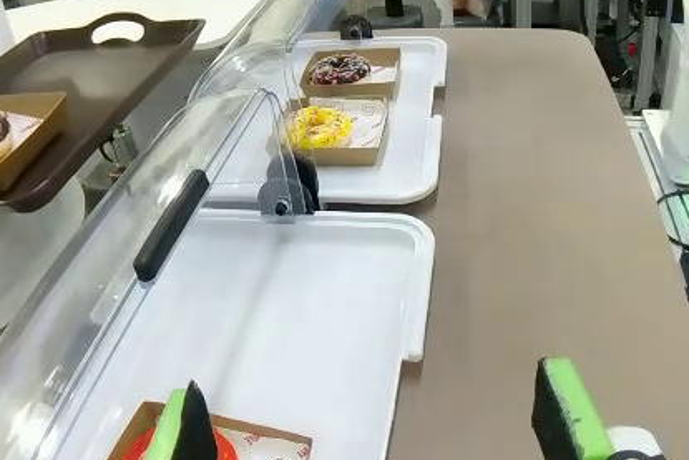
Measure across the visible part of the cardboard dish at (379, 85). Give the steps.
Physical span ≈ 15.3 cm
Edge pixels: (302, 73), (399, 73)
Span in pixels = 399 - 302 = 97 px
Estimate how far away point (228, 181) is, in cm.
71.2
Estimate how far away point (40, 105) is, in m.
0.520
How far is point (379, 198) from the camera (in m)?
0.632
